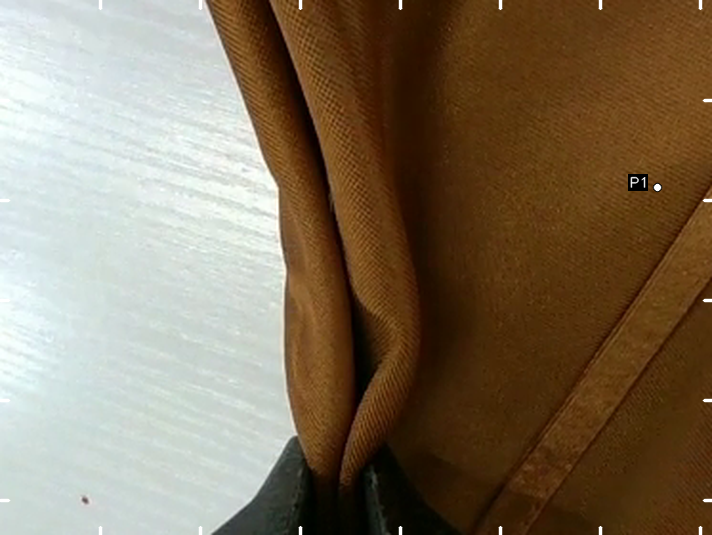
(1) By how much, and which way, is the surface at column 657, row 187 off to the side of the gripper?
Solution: right by 0.052m
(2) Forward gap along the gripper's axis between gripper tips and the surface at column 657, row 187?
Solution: 0.017m
